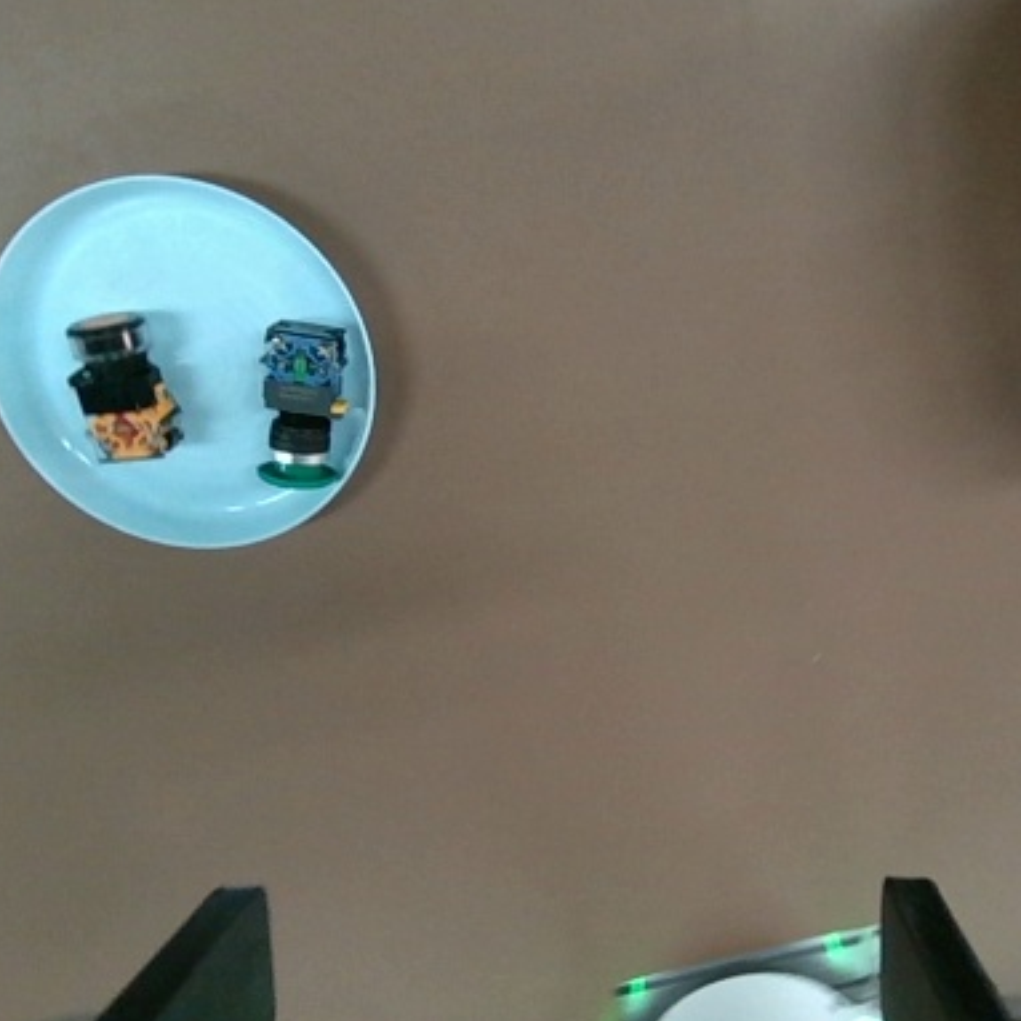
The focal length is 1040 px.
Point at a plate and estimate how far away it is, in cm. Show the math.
Position in the image: (179, 251)
Opposite edges: (178, 177), (178, 545)
Size in the image = 545 - 177 = 368 px
Physical size: about 18.4 cm
Depth = focal length * physical size / size in the image = 1040 * 18.4 / 368 = 52.0 cm
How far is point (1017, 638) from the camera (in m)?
0.61
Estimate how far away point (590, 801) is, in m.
0.63
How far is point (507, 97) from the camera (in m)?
0.48
